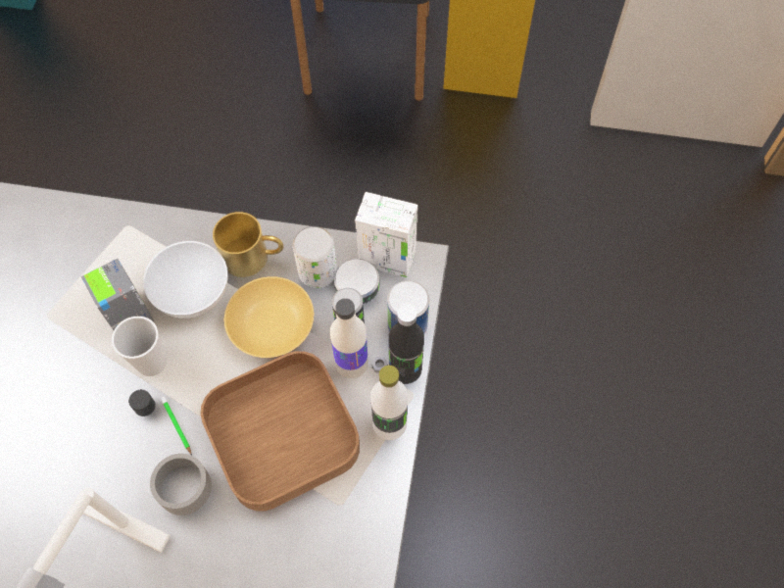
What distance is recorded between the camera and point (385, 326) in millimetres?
1589

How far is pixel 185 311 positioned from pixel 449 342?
3.494ft

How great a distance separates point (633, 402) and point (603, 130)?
3.118 feet

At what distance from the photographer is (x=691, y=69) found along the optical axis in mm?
2556

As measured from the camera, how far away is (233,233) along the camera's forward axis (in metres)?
1.65

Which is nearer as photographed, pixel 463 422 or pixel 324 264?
pixel 324 264

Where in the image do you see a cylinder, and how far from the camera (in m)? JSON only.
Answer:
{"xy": [141, 403], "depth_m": 1.485}

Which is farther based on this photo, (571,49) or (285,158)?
(571,49)

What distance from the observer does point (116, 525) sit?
1.41m

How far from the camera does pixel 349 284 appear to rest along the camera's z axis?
5.215 feet

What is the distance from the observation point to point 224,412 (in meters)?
1.51

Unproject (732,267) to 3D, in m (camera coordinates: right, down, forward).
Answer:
(1.036, -0.082, 2.610)

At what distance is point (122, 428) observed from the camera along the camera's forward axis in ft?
4.93

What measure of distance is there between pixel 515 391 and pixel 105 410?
1.25m

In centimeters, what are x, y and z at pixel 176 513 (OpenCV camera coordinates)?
(-35.6, 36.2, 141.9)

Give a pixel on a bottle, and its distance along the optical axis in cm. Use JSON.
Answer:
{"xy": [407, 345], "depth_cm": 140.0}

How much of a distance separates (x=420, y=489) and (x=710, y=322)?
38.95 inches

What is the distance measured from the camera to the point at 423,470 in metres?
2.33

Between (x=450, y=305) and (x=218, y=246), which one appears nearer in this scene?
(x=218, y=246)
